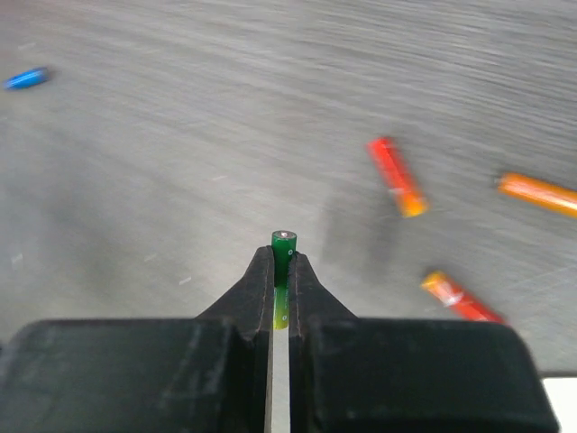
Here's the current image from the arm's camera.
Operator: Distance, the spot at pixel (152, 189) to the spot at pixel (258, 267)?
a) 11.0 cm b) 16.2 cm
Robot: b)
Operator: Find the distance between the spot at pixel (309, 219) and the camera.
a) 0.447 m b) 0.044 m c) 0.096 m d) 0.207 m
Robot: d)
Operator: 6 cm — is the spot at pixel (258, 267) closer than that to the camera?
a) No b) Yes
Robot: a)
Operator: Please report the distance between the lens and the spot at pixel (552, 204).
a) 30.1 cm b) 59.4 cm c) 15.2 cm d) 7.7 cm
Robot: c)
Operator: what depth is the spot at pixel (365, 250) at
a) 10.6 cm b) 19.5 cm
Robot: b)
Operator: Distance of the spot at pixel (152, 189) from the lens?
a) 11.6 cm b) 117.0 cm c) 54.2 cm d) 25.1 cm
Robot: d)
